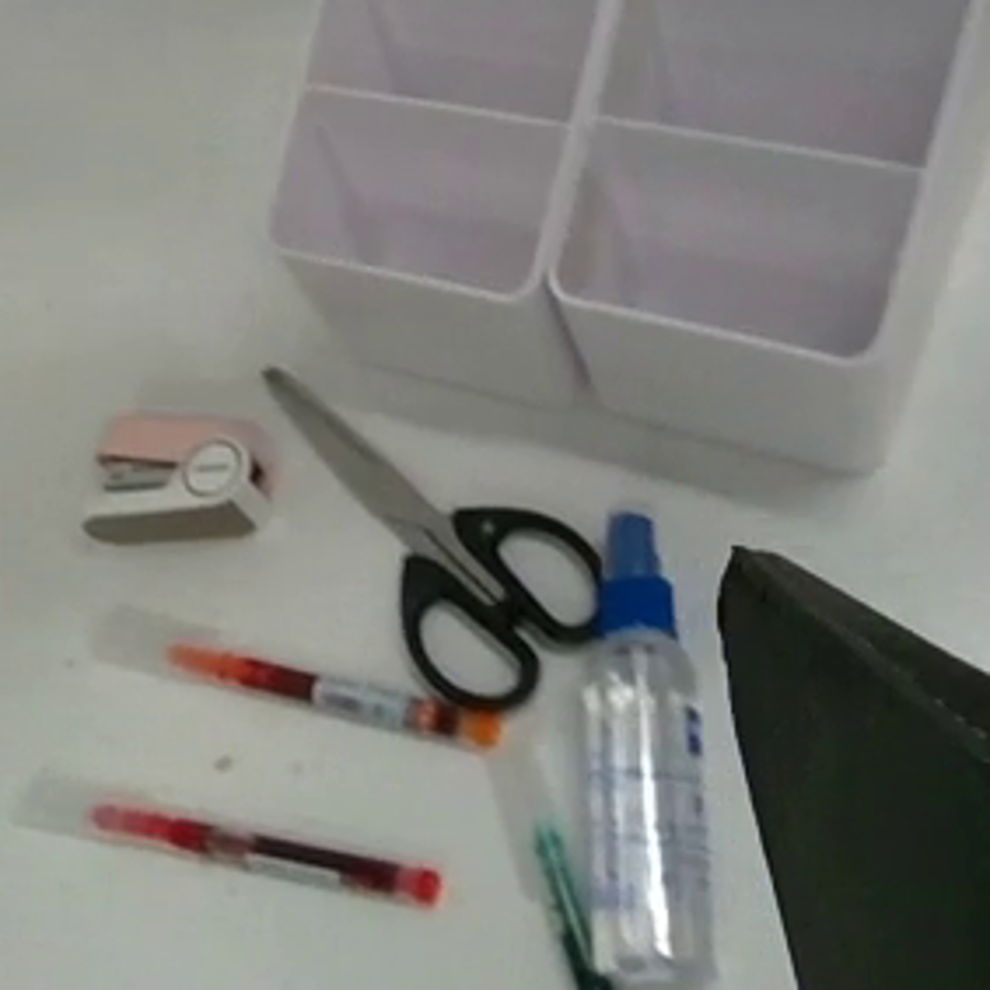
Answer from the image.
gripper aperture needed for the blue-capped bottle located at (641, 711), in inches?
Around 1.2 in
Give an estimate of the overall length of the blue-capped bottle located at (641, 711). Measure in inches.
Around 5.0 in
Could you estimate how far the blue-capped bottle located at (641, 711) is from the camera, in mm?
Around 372 mm
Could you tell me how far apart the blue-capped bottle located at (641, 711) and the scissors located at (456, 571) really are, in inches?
Around 3.3 in
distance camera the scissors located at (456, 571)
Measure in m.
Around 0.435 m
